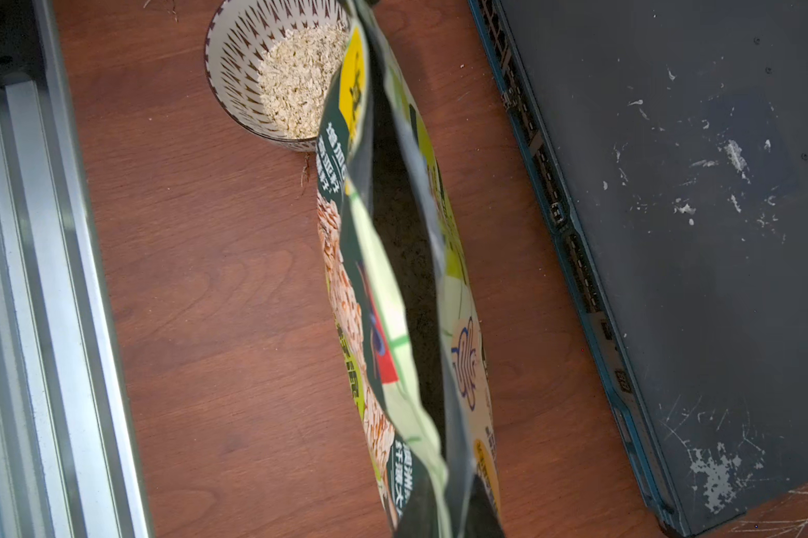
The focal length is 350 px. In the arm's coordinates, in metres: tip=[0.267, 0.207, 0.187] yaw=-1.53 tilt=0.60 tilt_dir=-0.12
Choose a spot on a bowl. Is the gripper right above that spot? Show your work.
Bowl: pixel (252, 21)
Where the gripper would land: (433, 400)
Error right in the image ~ -0.131 m
Error up in the image ~ 0.247 m
Image right, in the arm's axes = (cos(yaw), sin(yaw)) = (cos(-1.53), sin(-1.53)) = (0.041, -0.999)
Image up, in the arm's axes = (-sin(yaw), cos(yaw)) = (0.999, 0.041)
Move = error right * image right + error up * image up = -0.131 * (0.041, -0.999) + 0.247 * (0.999, 0.041) = (0.241, 0.141) m
New position = tip + move = (0.267, 0.207) + (0.241, 0.141) = (0.508, 0.348) m
Length of the move = sqrt(0.241**2 + 0.141**2) = 0.279 m
Lined up (within 0.02 m)? 0.279 >= 0.02, so no
